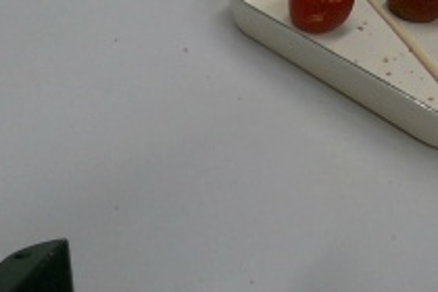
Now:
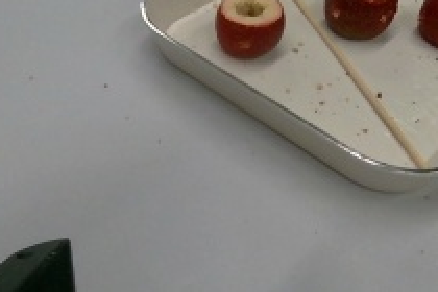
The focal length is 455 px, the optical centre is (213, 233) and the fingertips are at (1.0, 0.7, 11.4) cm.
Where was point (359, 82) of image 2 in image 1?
[422, 58]
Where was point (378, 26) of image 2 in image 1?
out of view
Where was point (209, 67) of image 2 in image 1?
[287, 31]
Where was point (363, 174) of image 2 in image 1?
[436, 131]
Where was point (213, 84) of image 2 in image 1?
[287, 51]
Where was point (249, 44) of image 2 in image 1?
[321, 17]
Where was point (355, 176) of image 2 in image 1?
[426, 135]
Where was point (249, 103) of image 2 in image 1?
[323, 65]
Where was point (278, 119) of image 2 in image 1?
[352, 80]
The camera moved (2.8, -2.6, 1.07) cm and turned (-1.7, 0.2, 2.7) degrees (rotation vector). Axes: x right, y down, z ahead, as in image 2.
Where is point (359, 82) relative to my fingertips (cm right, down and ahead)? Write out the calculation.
In image 1: (422, 58)
Lens distortion: small
Without the rotation = (422, 58) rotated by (1.7, -0.2, -2.7) degrees = (414, 33)
Parallax in x = 414 - 359 = 55 px
Pixels from centre = 414 - 213 = 201 px
Depth = (focal length · move right - pixels from centre · move ahead) / parallax = (455 · 2.8 - 201 · 1.07) / 55 = (1274 - 215.07) / 55 = 1058.93 / 55 = 19.3 cm
Right of the camera = (x - centre x) · depth / focal length = (359 - 213) · 19.3 / 455 = 6.2 cm
Down from the camera = (y - centre y) · depth / focal length = (82 - 233) · 19.3 / 455 = -6.4 cm
Offset = (right, down, depth) - fingertips = (6.2, -6.4, 19.3) - (1.0, 0.7, 11.4) = (5.2, -7.1, 7.9) cm
Is that point where the fingertips would close? no
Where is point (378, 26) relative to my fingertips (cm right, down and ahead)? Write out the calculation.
In image 1: out of view, so can't triangulate
Depth by eye ≈ 20.1 cm
Right of the camera ≈ 7.4 cm
Down from the camera ≈ -9.3 cm
Offset = (right, down, depth) - fingertips = (7.4, -9.3, 20.1) - (1.0, 0.7, 11.4) = (6.4, -10.0, 8.7) cm
Is that point where the fingertips would close? no
